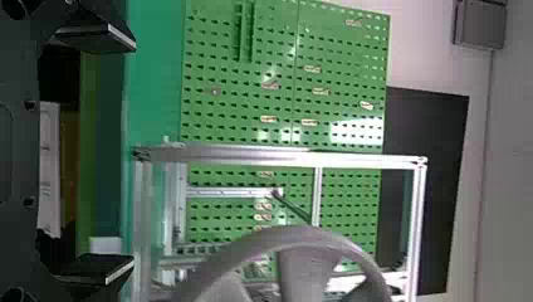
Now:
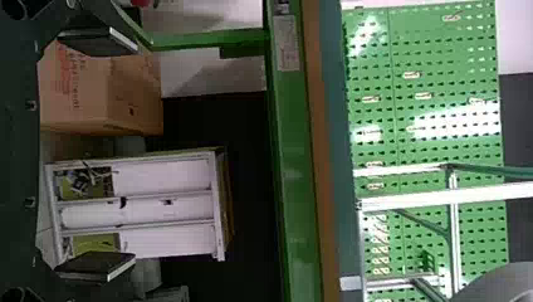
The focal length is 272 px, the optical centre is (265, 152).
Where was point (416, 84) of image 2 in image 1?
[316, 79]
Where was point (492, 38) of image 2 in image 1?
[384, 50]
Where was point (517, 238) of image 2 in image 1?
[383, 233]
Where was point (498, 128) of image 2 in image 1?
[380, 133]
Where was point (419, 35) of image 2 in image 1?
[324, 33]
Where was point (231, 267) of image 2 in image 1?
hidden
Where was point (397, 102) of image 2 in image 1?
[296, 93]
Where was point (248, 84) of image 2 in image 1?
hidden
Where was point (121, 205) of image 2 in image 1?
out of view
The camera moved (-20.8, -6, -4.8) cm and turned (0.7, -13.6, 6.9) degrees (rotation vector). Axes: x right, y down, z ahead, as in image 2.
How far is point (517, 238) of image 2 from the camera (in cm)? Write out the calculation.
Match in image 1: (383, 233)
Lens distortion: small
Corrected for the turn = (383, 233) rotated by (-0.7, 13.6, -6.9) degrees = (482, 228)
Disparity in x = 482 - 517 = -35 px
Pixels from centre = 482 - 265 = 217 px
Depth = (focal length · move right - pixels from centre · move ahead) / disparity = (272 · (-20.8) - 217 · (-4.8)) / (-35) = (-5657.6 - (-1041.6)) / (-35) = -4616 / (-35) = 131.9 cm
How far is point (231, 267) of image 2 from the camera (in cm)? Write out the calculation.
Match in image 1: hidden, so can't triangulate
Depth ≈ 129.7 cm
